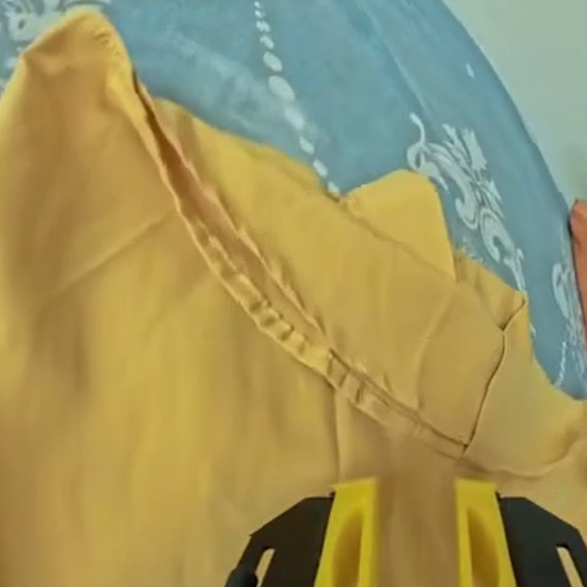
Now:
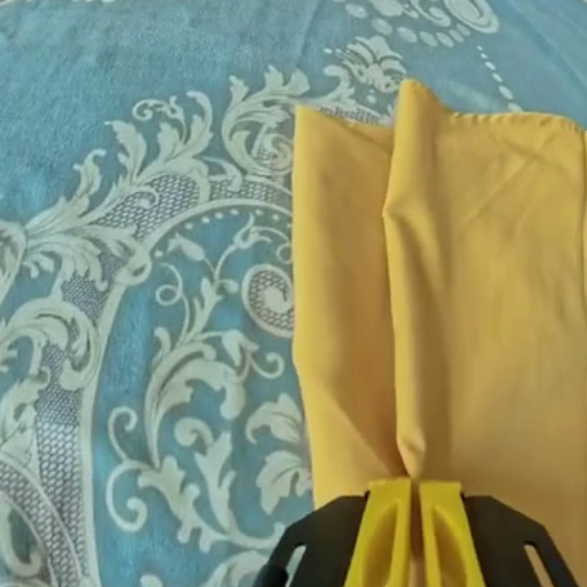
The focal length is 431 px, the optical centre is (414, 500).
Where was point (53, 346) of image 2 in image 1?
out of view
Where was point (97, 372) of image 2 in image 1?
out of view
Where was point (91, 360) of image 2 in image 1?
out of view
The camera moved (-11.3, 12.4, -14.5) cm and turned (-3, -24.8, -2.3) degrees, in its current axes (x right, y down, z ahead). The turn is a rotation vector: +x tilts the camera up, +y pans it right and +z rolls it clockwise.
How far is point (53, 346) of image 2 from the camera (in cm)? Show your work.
Same point in image 1: out of view, so can't triangulate
Depth by eye ≈ 19.0 cm
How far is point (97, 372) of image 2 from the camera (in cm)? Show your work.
Same point in image 1: out of view, so can't triangulate
Depth by eye ≈ 20.5 cm
